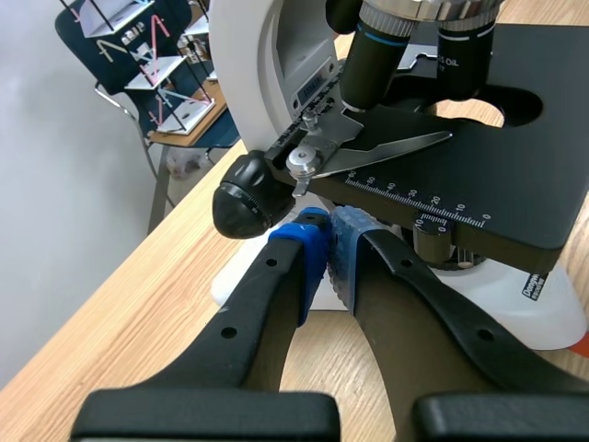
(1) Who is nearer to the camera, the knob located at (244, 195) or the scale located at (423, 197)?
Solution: the scale
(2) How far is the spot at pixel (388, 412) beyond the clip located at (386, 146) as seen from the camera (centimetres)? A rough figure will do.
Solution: 10 cm
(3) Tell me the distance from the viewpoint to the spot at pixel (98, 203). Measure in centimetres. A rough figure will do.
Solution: 124 cm
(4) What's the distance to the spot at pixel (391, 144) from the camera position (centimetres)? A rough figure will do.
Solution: 17 cm
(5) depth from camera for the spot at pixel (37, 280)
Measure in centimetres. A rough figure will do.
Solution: 106 cm
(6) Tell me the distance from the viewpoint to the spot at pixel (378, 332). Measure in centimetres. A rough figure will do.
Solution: 10 cm
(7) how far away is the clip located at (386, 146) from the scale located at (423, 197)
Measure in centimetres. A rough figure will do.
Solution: 3 cm
